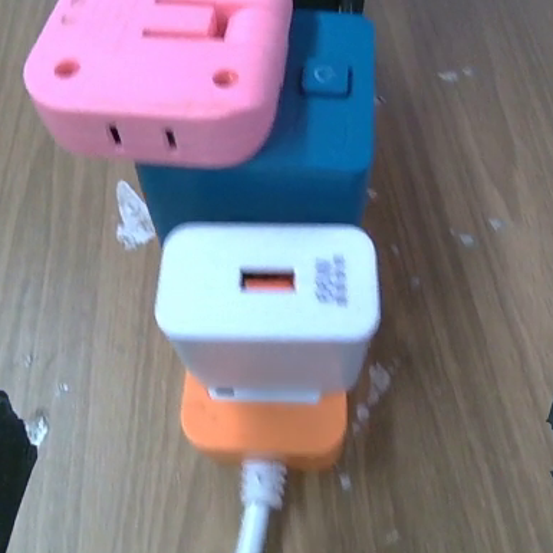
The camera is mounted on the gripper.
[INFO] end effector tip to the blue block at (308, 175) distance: 6 cm
